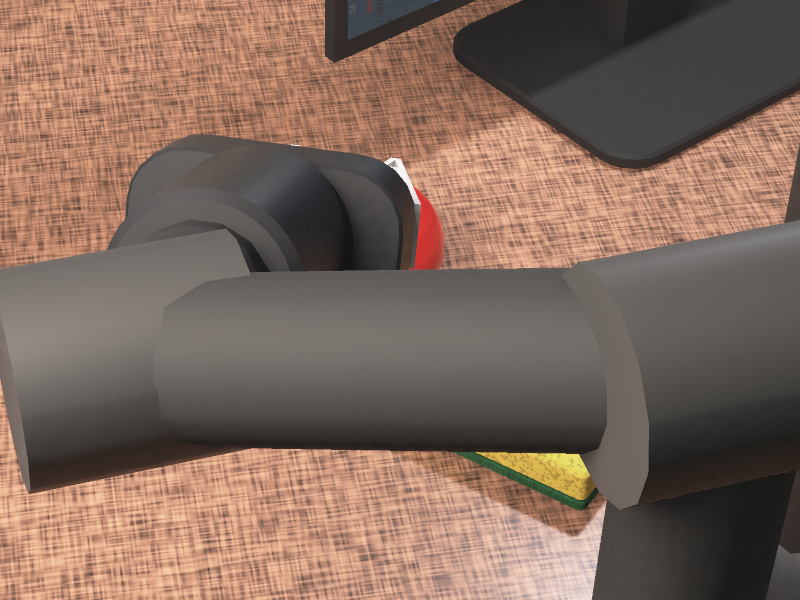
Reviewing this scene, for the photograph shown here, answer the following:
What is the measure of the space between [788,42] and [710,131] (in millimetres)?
106

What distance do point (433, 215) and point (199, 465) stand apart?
7.10 inches

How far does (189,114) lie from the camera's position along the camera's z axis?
1243 millimetres

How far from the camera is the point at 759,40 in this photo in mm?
1299

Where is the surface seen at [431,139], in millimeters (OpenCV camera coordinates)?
(18, -94, 1230)

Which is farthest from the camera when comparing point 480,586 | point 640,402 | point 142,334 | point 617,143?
point 617,143

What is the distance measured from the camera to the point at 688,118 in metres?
1.234

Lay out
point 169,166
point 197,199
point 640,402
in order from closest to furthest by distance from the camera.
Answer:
point 640,402 < point 197,199 < point 169,166

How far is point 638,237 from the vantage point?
3.820 feet

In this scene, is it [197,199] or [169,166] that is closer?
[197,199]

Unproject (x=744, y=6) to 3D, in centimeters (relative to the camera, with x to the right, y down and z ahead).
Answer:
(21.7, -18.5, 132.8)

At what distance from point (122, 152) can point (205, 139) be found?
53.8cm

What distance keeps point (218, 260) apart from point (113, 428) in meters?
0.049

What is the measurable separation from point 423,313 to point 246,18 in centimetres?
85.8

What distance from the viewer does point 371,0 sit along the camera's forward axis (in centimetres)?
110.2

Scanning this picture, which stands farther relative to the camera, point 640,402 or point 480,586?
point 480,586

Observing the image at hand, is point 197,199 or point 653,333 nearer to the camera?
point 653,333

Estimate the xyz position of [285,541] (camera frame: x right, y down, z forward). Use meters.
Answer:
(-0.054, 0.113, 0.985)

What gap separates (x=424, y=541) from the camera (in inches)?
38.87

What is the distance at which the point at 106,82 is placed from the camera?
126.6cm

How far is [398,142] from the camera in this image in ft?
4.024

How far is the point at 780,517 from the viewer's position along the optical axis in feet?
1.649

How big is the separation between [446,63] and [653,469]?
0.854 m
